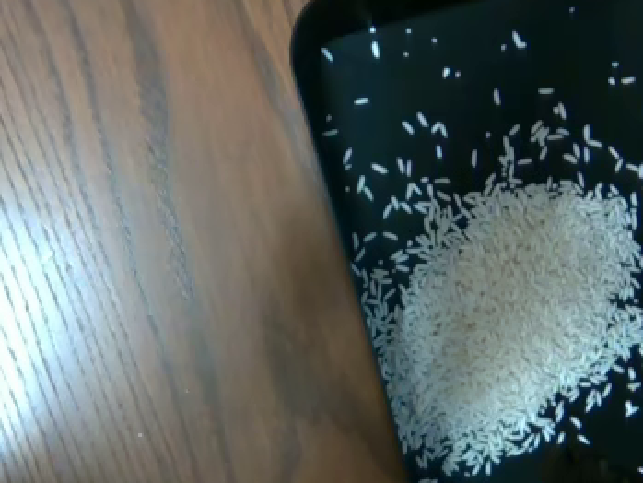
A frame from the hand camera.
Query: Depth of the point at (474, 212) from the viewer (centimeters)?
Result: 26.3 cm
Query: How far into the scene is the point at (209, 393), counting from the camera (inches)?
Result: 9.8 in
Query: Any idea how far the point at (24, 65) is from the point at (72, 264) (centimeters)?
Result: 8.1 cm
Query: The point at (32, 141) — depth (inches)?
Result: 9.0 in
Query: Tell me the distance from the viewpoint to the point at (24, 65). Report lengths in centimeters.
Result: 22.7 cm
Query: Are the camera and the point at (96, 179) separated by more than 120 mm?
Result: yes
